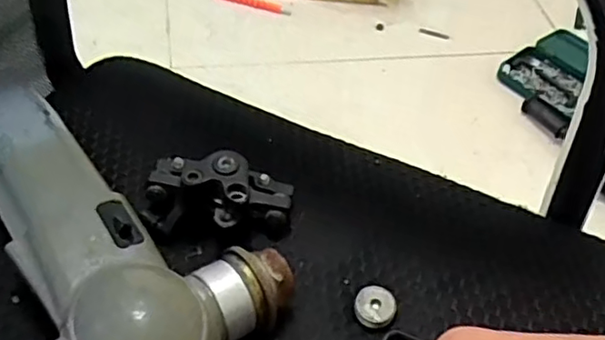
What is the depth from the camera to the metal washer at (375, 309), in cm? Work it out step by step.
Edge pixels: (374, 284), (374, 329)
True size across the line of sight ≈ 2.3 cm
Size in pixels = 329 − 284 = 45 px
Focal length ≈ 610 px
Distance from the camera = focal length × true size ÷ size in pixels = 610 × 2.3 ÷ 45 = 31.2 cm
